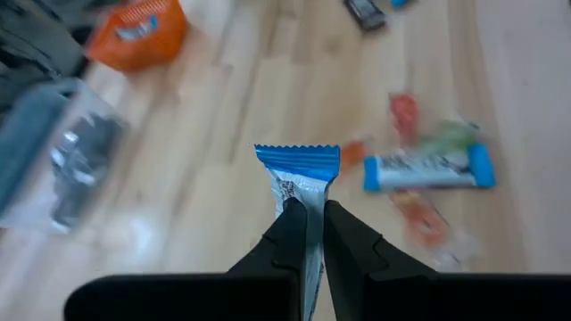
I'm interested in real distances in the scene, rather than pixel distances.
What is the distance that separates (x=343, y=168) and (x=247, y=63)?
0.699ft

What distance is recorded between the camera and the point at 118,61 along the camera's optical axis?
470mm

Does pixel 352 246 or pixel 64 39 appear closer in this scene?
pixel 352 246

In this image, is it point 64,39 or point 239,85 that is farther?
point 64,39

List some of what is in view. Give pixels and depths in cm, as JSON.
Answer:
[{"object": "blue-and-white bar", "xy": [302, 182], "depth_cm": 10.1}]

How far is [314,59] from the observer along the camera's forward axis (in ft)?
1.139

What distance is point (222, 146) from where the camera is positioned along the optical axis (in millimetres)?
339

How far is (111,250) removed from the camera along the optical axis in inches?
13.06

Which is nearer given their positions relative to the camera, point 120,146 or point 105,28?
point 120,146

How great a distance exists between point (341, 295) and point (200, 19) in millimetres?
526

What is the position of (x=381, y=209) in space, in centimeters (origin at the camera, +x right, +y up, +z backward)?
(7.8, -3.8, -24.1)

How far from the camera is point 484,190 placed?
21.8 cm

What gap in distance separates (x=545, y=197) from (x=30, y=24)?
4.852m

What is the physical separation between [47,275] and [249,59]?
0.373 meters

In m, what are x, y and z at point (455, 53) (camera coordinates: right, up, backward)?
(0.164, 0.108, -0.280)

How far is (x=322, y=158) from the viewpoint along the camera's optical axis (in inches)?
3.94

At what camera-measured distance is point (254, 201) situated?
29.0 cm

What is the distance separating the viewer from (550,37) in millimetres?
252
